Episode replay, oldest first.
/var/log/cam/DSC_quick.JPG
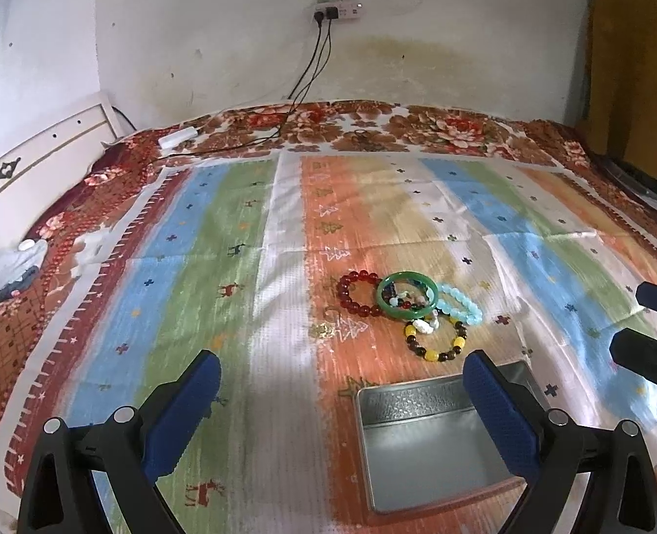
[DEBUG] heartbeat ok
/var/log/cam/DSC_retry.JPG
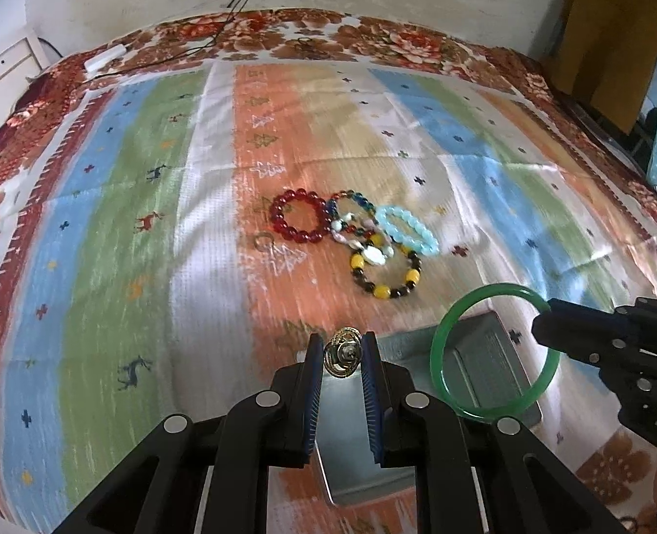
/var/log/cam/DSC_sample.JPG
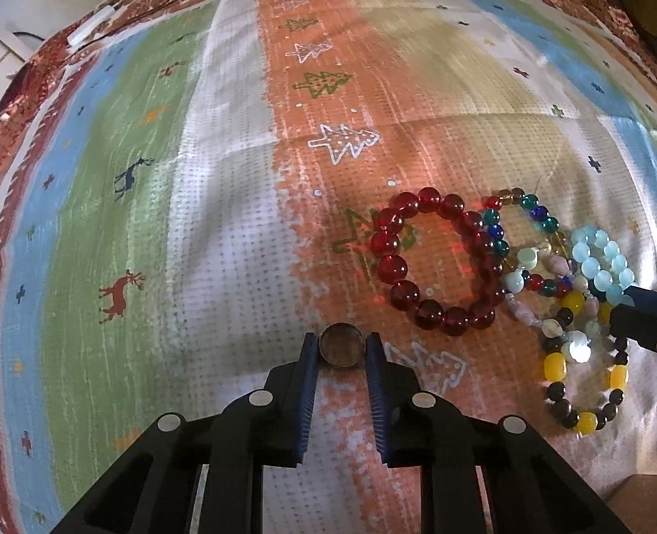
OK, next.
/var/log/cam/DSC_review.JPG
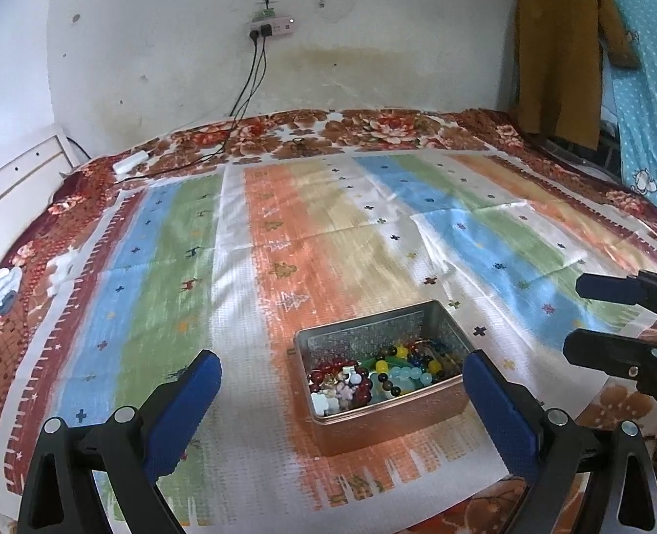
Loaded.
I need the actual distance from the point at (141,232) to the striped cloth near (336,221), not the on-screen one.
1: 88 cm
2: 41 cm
2
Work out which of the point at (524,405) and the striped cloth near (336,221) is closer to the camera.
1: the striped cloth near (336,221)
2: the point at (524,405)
2
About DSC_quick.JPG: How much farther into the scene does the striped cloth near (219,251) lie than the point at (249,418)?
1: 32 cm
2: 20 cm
2
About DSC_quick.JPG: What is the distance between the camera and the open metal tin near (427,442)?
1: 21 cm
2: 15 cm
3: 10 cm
1
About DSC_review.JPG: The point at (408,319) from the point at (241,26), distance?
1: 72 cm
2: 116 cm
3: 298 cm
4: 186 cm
2
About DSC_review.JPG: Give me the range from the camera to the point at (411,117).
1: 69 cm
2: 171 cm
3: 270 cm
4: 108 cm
4
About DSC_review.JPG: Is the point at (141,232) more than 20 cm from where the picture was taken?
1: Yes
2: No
1
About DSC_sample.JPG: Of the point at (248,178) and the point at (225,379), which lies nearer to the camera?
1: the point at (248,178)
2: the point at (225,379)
2
